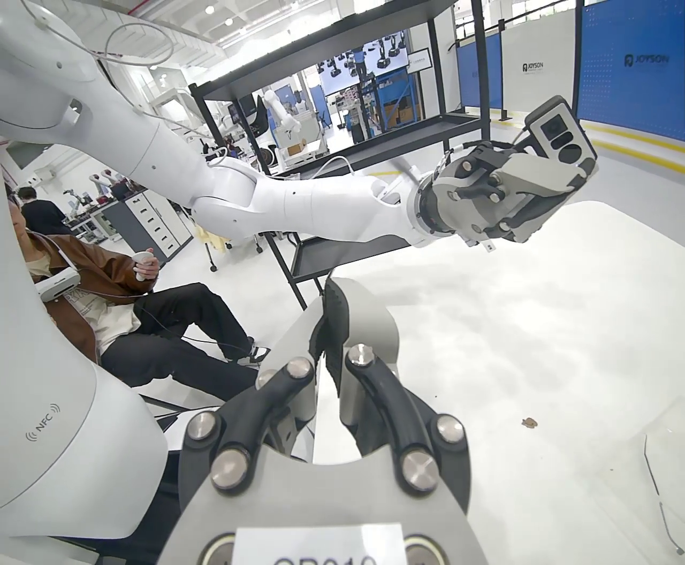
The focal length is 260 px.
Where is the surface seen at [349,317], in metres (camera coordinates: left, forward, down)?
(-0.006, 0.101, 0.012)

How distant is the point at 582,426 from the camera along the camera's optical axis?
0.785 ft

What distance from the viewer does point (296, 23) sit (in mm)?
3491

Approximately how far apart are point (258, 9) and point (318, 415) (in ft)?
17.505

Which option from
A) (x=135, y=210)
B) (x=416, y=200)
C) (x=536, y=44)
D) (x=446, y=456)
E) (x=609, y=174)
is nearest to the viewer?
(x=446, y=456)

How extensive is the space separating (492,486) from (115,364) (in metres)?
1.118

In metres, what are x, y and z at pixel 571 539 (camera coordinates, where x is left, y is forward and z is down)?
(-0.192, 0.184, 0.200)

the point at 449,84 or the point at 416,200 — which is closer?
the point at 416,200

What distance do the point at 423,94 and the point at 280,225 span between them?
11.184 feet

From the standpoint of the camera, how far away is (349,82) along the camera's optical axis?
2.854 meters

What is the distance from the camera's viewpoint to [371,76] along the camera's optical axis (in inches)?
105.10

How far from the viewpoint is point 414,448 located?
2.48 inches

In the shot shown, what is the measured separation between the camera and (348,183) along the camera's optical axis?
35.9 cm

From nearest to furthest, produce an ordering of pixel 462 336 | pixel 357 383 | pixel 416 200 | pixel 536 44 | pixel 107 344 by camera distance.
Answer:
pixel 357 383
pixel 416 200
pixel 462 336
pixel 107 344
pixel 536 44

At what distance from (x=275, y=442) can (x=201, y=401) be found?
143.2 centimetres

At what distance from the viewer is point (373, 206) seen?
0.345 metres

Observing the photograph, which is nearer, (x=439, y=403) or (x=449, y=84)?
(x=439, y=403)

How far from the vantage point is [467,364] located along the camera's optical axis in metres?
0.329

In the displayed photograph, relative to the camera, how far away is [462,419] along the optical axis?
0.283 m

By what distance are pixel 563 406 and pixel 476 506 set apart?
13.8cm

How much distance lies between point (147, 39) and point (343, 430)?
4.948m

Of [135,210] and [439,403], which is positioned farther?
[135,210]

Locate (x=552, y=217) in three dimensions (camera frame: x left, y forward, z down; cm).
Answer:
(-42.7, 47.7, -13.5)
